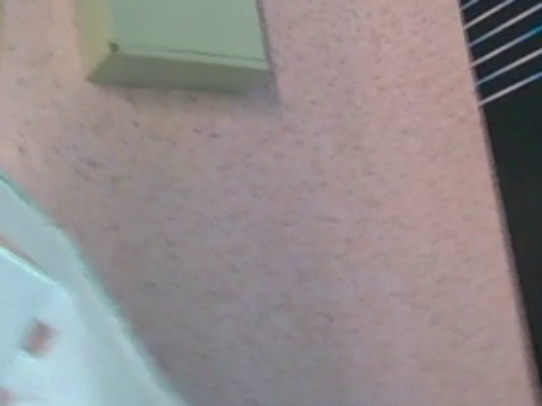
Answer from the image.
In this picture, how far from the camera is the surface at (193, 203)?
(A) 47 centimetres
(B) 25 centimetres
(A)
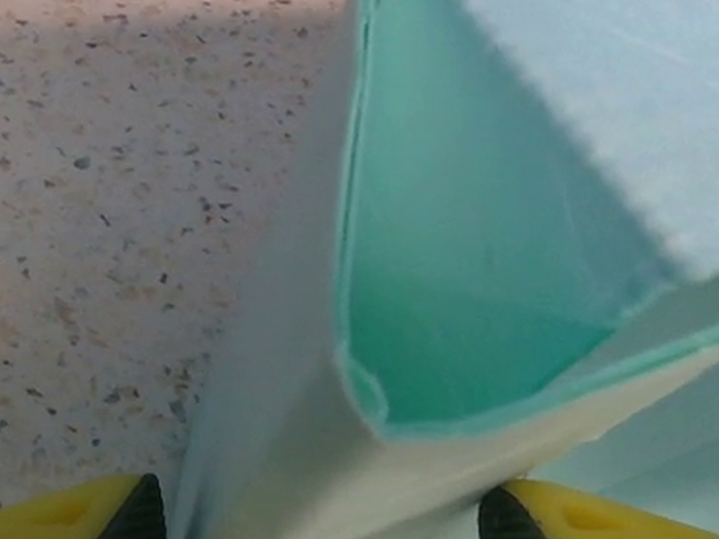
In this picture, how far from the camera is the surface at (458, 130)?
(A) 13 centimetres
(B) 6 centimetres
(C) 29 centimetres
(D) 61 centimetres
(B)
